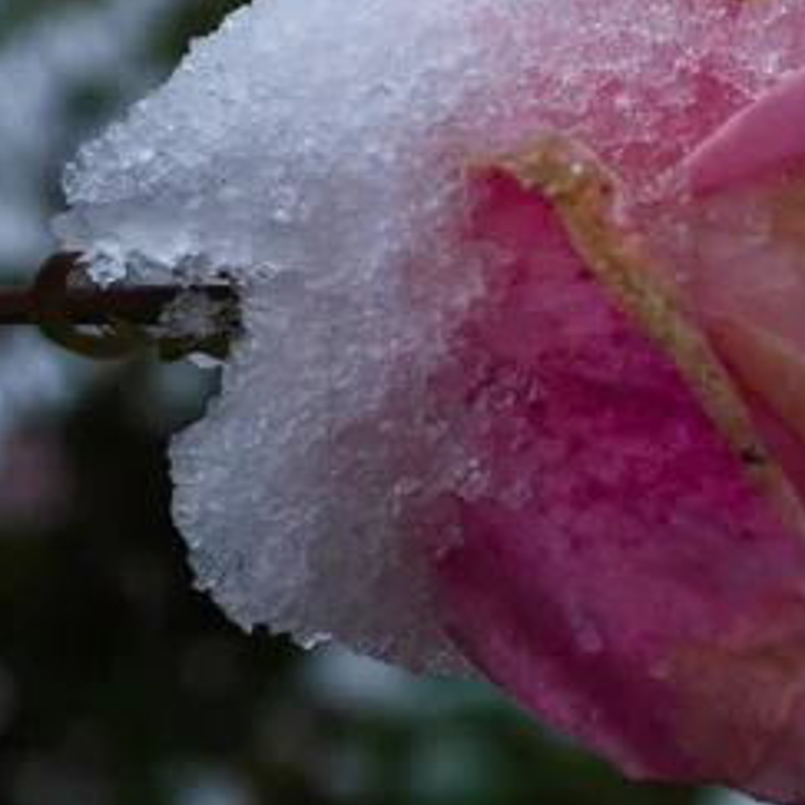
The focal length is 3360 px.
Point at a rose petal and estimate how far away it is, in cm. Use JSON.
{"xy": [621, 501], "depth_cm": 18.1}
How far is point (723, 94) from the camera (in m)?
0.185
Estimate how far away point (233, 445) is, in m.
0.188
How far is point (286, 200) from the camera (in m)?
0.188
